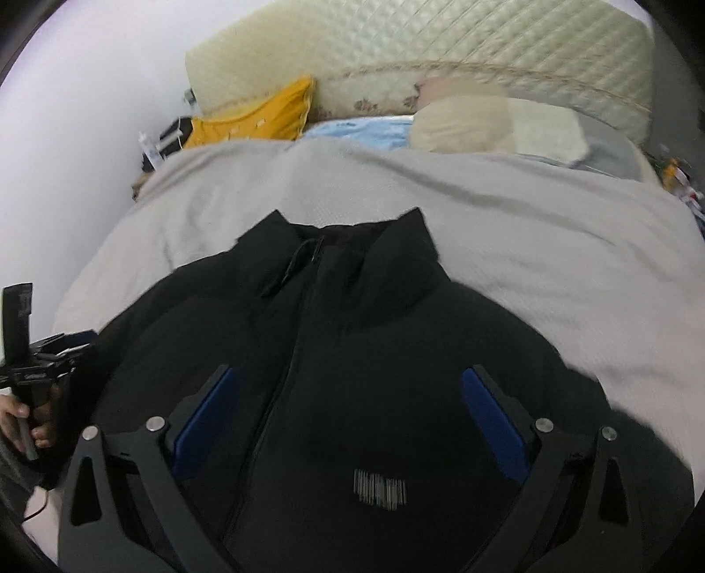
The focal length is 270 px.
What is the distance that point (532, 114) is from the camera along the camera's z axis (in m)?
0.387

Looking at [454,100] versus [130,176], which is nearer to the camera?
[454,100]

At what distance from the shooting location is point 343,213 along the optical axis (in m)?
0.375

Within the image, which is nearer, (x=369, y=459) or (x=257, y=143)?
(x=369, y=459)

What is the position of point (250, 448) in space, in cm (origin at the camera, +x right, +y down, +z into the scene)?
(-7.1, 11.3, 16.4)

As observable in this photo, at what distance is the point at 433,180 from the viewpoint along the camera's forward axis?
1.187 ft

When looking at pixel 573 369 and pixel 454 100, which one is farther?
pixel 454 100

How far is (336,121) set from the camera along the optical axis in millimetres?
722

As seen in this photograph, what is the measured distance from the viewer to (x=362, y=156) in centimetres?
42.7

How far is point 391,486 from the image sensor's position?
0.129 metres

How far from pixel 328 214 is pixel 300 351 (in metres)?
0.235

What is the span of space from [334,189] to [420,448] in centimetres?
37.4

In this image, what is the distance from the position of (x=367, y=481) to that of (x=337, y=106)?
973 mm

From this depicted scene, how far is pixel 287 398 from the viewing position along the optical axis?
18.5 centimetres

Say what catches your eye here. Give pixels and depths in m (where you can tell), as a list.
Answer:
- beige pillow (467, 119): 0.442 m
- black puffer jacket (375, 353): 0.193 m
- bottle (148, 152): 0.852 m
- yellow pillow (260, 119): 0.696 m
- quilted headboard (441, 44)
- small striped logo (380, 489): 0.129 m

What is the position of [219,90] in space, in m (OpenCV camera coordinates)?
(-0.546, -0.847, 0.802)

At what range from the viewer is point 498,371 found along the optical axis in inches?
6.45

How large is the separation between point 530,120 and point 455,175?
0.287 m
